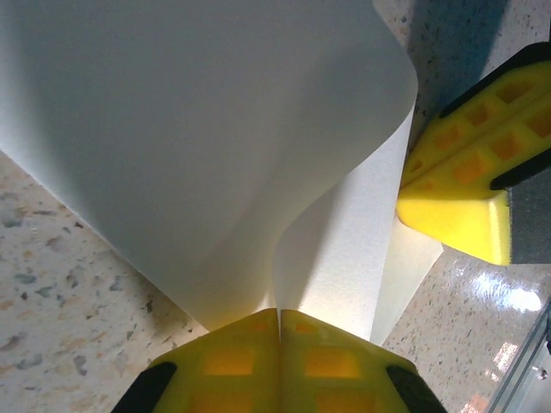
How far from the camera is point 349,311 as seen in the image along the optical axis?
0.388 ft

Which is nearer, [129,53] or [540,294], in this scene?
[129,53]

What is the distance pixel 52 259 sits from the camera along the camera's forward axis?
0.064m

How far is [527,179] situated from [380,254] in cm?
5.0

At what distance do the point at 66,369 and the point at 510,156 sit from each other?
4.90 inches

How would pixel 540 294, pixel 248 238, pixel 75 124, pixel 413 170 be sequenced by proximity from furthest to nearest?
pixel 540 294 → pixel 413 170 → pixel 248 238 → pixel 75 124

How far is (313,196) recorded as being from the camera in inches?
4.00

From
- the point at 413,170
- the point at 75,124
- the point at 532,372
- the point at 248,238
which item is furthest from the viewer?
the point at 532,372

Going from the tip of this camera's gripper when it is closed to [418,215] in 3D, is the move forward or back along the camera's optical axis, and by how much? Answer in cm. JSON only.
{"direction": "forward", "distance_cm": 2.6}

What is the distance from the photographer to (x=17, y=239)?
60 millimetres

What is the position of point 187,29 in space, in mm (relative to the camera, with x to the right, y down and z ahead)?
(-19, -38, 71)

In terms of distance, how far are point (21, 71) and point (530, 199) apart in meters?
0.122

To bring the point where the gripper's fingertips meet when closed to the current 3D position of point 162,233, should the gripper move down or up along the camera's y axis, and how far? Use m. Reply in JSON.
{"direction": "up", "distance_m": 0.028}

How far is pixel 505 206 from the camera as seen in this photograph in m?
0.095

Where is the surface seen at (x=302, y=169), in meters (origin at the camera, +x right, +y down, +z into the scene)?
(0.008, -0.010, 0.097)

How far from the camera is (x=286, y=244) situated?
9.8 centimetres

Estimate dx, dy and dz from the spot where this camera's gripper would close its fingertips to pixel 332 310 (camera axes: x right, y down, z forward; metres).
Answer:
(0.018, 0.001, 0.020)

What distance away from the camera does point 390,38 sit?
11.0 centimetres

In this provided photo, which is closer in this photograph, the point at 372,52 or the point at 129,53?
the point at 129,53

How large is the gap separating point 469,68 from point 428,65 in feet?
0.111

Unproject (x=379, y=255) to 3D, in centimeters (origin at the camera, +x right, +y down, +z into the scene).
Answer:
(3.7, 1.8, 12.1)

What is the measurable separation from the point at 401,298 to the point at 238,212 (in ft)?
0.313

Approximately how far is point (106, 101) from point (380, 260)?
100mm

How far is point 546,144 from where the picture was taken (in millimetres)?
90

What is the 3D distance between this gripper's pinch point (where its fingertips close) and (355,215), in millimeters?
44

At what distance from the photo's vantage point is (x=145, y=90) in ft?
0.224
